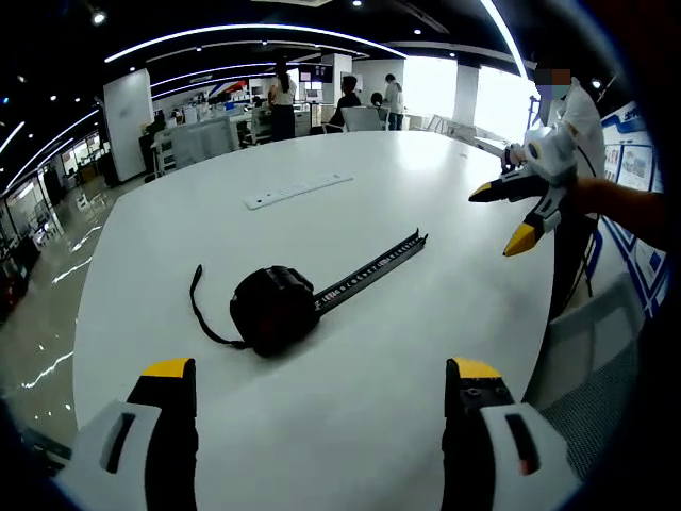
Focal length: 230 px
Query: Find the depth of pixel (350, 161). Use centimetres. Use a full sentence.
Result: Pixel (350, 161) is at a depth of 72.3 cm.
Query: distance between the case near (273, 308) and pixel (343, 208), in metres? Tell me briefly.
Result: Straight-line distance, the case near (273, 308) to pixel (343, 208): 0.322 m.
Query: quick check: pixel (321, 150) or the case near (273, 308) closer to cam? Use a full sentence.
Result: Between pixel (321, 150) and the case near (273, 308), the one that comes first in depth is the case near (273, 308).
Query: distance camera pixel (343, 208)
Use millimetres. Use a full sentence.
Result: The camera is separated from pixel (343, 208) by 463 mm.
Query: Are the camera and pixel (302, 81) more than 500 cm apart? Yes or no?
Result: No.
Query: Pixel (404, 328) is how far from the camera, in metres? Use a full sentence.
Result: From the lens, pixel (404, 328) is about 0.252 m away.
